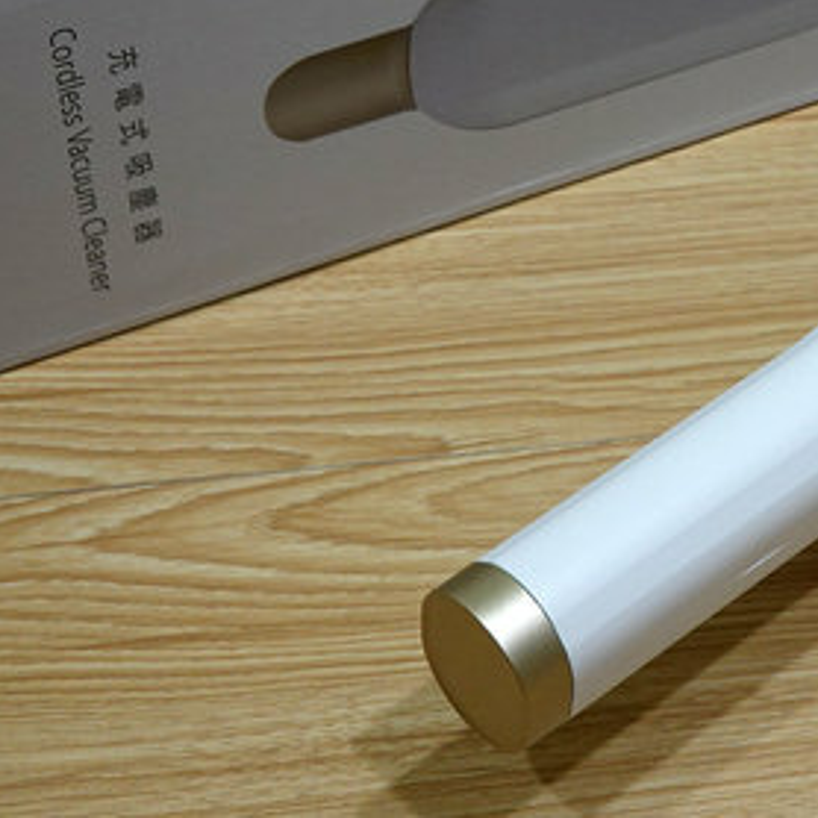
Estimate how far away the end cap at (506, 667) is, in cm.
56.5
